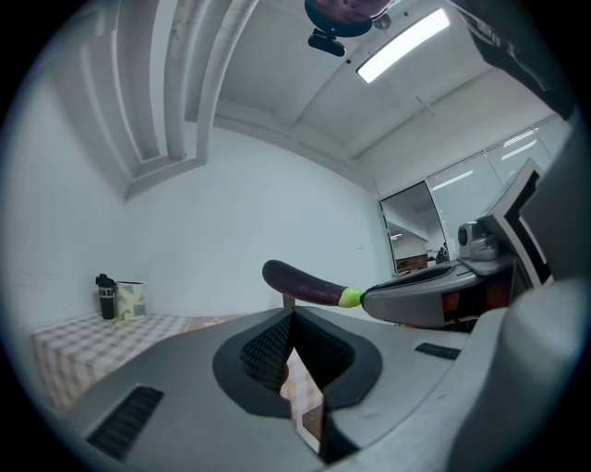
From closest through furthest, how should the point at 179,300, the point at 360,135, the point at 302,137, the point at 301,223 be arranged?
the point at 179,300, the point at 301,223, the point at 302,137, the point at 360,135

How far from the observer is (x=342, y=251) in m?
1.33

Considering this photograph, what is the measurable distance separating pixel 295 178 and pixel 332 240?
0.68m

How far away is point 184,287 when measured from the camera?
0.67 metres

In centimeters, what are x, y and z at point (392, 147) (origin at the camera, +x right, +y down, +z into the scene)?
(150.2, -136.4, 169.0)

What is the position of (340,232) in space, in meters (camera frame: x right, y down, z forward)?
(0.447, -0.028, 1.368)

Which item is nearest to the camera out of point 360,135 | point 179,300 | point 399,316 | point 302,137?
point 399,316

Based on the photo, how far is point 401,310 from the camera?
0.09 m

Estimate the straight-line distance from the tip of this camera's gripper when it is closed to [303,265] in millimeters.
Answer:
1000

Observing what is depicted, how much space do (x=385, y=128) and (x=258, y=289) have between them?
104.88 inches

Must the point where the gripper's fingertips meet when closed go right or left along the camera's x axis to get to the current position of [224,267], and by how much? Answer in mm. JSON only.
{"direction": "left", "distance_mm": 458}

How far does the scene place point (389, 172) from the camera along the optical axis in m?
1.82

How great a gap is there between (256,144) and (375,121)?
1.80m

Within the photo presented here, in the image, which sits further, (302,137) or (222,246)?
(302,137)

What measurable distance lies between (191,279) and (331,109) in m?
2.43

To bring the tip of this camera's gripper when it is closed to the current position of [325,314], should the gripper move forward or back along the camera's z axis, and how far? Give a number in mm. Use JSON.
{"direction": "back", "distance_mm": 24}

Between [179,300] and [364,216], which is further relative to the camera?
[364,216]

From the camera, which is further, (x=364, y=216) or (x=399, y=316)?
(x=364, y=216)

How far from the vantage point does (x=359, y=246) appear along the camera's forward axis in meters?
1.49

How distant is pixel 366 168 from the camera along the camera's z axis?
2.14m

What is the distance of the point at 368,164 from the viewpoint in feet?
6.83

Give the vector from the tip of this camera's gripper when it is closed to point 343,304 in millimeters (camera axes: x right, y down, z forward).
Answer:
(46, 24, 32)

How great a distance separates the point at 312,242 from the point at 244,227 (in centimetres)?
57.1

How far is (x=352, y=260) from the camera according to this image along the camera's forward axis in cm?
137.9

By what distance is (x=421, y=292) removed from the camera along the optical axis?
0.08 m

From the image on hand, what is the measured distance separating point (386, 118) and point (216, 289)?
2.81 metres

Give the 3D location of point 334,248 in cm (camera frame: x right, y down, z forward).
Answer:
(36.7, 12.3, 128.8)
